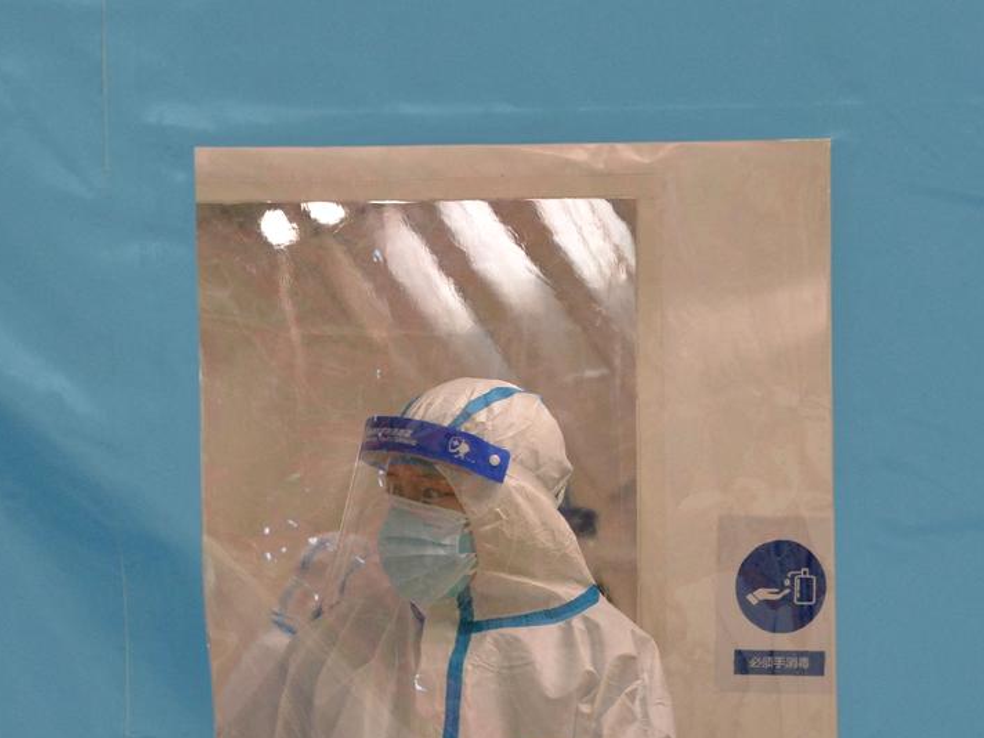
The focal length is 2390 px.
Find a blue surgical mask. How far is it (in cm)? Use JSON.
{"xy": [424, 552], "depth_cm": 289.0}
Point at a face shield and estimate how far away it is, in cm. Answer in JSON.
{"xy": [422, 503], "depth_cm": 289.9}
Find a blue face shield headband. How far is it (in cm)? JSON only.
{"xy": [434, 445], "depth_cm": 286.5}
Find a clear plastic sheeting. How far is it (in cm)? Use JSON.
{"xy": [523, 561], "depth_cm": 289.3}
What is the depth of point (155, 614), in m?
2.925
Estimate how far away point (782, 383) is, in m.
2.907
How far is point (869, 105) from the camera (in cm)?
291.4
